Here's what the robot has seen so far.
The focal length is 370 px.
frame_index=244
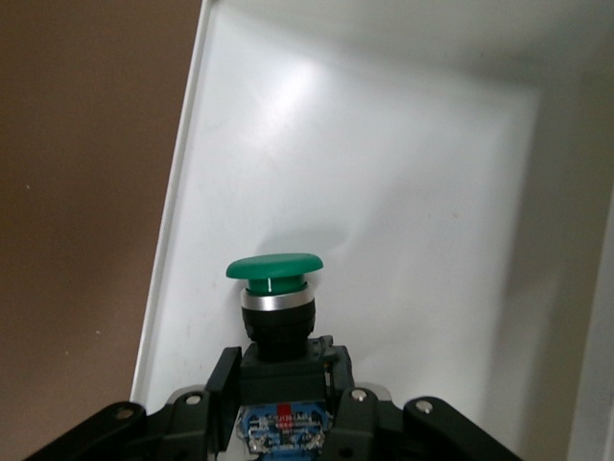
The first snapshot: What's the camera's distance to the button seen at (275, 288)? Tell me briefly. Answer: It's 0.139 m away.
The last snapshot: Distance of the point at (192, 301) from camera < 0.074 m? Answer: No.
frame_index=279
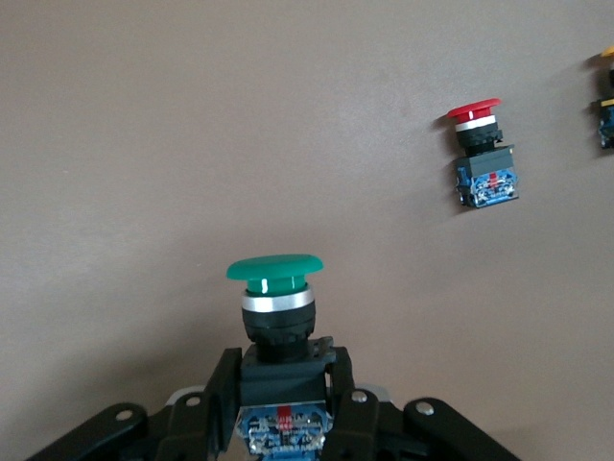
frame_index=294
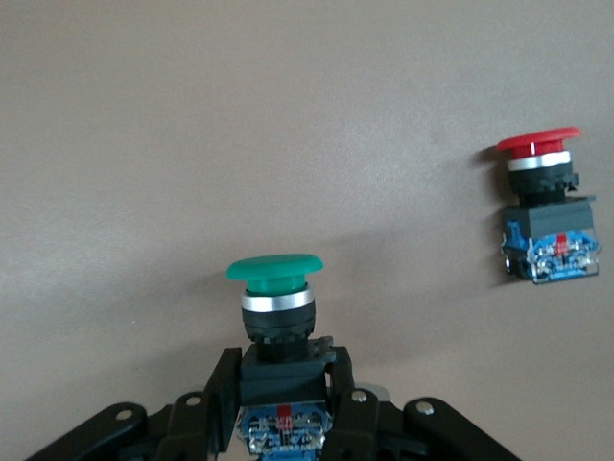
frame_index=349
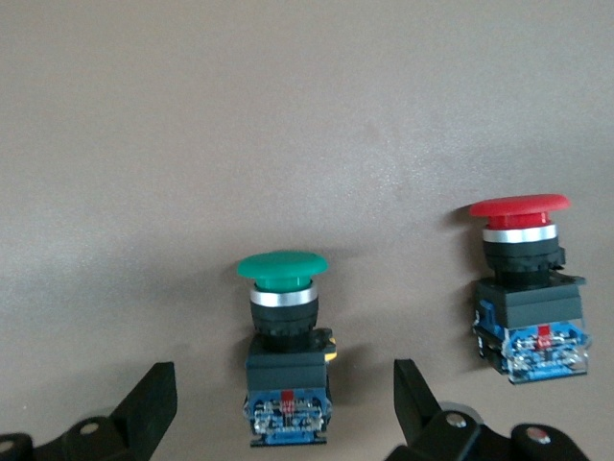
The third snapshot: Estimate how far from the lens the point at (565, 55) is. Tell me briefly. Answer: It's roughly 0.210 m from the lens.
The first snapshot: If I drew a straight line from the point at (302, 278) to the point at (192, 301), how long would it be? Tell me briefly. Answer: It's about 0.058 m.
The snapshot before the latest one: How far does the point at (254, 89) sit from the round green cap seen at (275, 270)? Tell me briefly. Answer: Best guess: 0.123 m.
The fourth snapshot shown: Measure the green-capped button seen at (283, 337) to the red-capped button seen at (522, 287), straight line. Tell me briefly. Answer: It comes to 0.102 m.
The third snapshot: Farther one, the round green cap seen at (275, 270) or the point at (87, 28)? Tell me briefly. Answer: It's the point at (87, 28).
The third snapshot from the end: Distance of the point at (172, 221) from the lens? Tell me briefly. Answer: Approximately 0.303 m.
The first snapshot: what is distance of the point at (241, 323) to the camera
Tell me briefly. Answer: That's 0.172 m.
